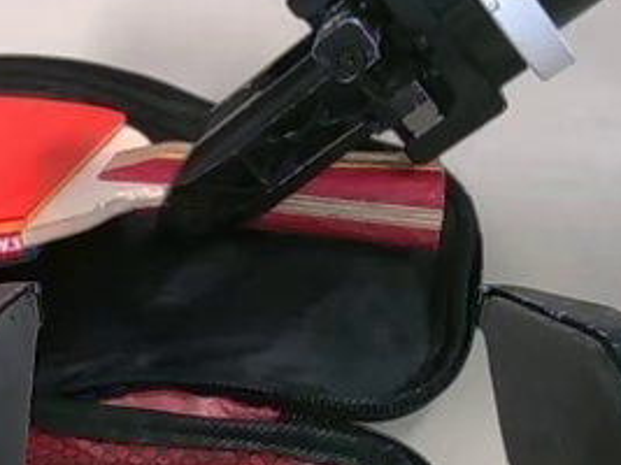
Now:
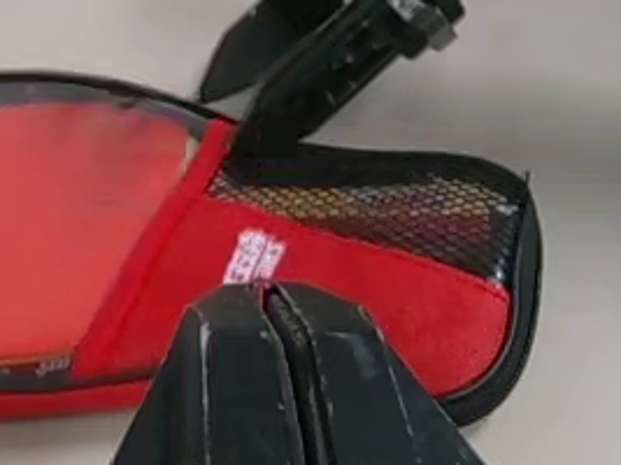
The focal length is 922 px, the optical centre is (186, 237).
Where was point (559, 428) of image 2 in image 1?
hidden
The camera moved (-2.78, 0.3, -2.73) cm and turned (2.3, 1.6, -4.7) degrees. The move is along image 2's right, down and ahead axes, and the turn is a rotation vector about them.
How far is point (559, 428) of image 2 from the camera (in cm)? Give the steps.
Match in image 1: hidden, so can't triangulate
Depth by eye: about 26.0 cm
